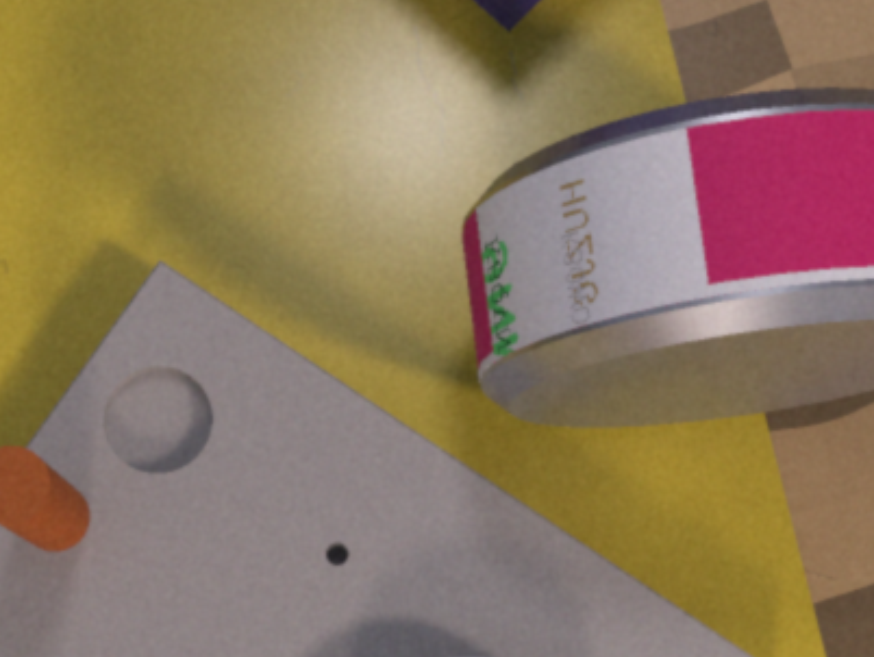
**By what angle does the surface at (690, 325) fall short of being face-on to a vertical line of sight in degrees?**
48

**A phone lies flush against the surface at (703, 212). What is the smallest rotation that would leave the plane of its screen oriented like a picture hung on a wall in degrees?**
72

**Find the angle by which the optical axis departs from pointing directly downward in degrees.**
13

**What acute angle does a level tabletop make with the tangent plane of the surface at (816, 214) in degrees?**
4

